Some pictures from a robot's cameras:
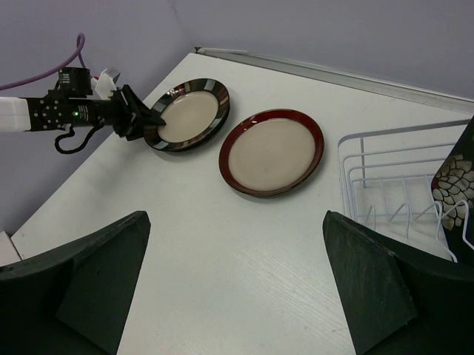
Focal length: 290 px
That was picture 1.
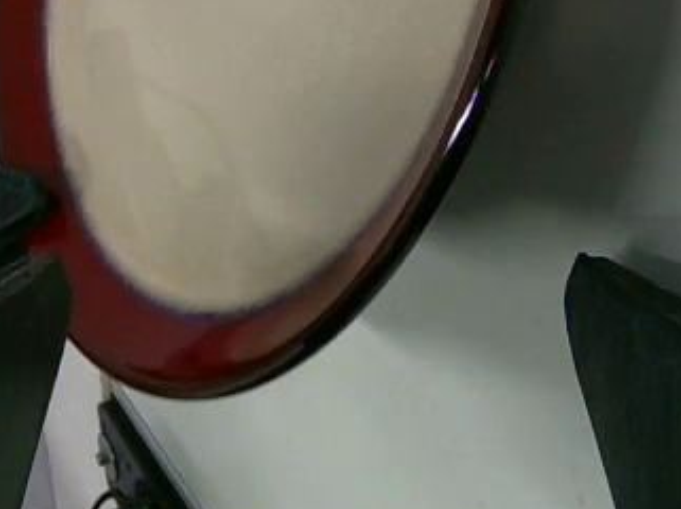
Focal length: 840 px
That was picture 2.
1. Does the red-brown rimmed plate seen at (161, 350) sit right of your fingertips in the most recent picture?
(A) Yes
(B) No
B
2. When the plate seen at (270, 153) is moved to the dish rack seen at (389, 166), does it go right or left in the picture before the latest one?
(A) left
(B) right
B
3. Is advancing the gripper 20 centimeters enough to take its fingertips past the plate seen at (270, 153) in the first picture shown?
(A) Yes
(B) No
B
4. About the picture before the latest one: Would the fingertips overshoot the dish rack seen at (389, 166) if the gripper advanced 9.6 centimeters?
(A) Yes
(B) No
B
